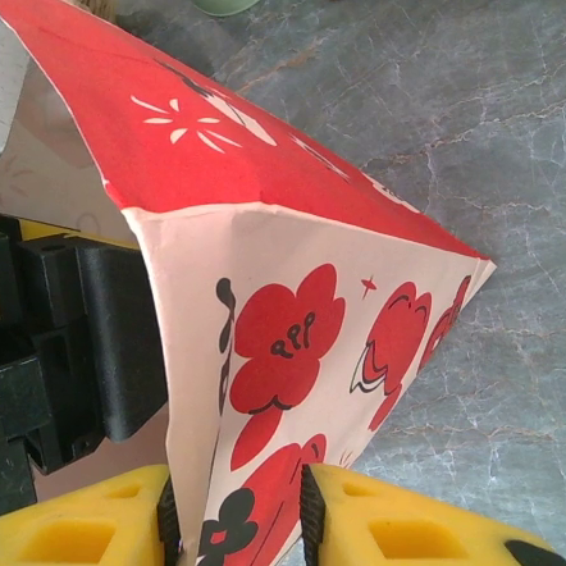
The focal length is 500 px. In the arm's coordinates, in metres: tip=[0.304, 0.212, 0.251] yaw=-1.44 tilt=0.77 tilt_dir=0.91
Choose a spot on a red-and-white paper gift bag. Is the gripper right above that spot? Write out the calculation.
Red-and-white paper gift bag: pixel (278, 397)
Where the gripper would land: (467, 380)
Offset right in the image ≈ -0.005 m
Offset up in the image ≈ 0.014 m (measured in the arm's xy plane; from this camera angle, the point appears below the landing spot)
Image right, in the arm's axes = (cos(yaw), sin(yaw)) = (cos(-1.44), sin(-1.44)) = (0.130, -0.991)
Image up, in the arm's axes = (-sin(yaw), cos(yaw)) = (0.991, 0.130)
Move = offset right × image right + offset up × image up = -0.005 × (0.130, -0.991) + 0.014 × (0.991, 0.130) = (0.013, 0.007) m
New position = tip + move = (0.304, 0.212) + (0.013, 0.007) = (0.317, 0.219) m
Distance to move = √(0.013² + 0.007²) = 0.015 m
Lined up (within 0.02 m)? 0.015 < 0.02, so yes
